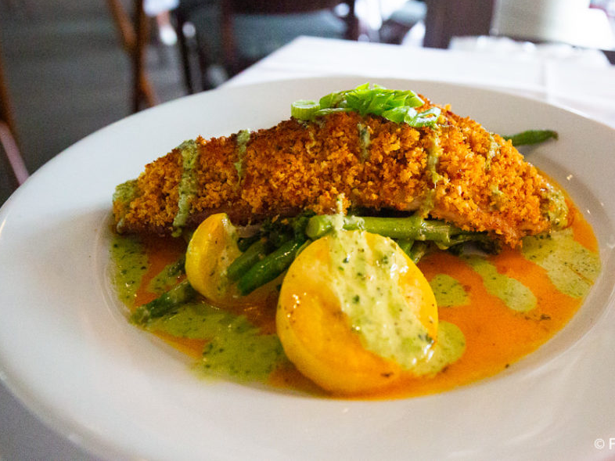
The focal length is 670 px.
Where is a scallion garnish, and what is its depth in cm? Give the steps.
Pixel: (369, 105)
Endpoints: (293, 103), (440, 110)
Span in pixels = √((440 - 293)² + (110 - 103)²) = 147 px
Physical span ≈ 5.8 cm
Depth = focal length · physical span / span in pixels = 670 · 5.8 / 147 = 26.4 cm
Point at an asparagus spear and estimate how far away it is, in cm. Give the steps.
Pixel: (395, 228)
Endpoints: (308, 223), (486, 234)
Span in pixels = √((486 - 308)² + (234 - 223)²) = 178 px
Physical span ≈ 6.9 cm
Depth = focal length · physical span / span in pixels = 670 · 6.9 / 178 = 26.0 cm
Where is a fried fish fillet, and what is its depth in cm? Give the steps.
Pixel: (347, 175)
Endpoints: (116, 192), (542, 175)
Span in pixels = √((542 - 116)² + (192 - 175)²) = 426 px
Physical span ≈ 16.8 cm
Depth = focal length · physical span / span in pixels = 670 · 16.8 / 426 = 26.4 cm
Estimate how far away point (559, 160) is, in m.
0.311
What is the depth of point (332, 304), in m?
0.205
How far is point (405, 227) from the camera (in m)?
0.258
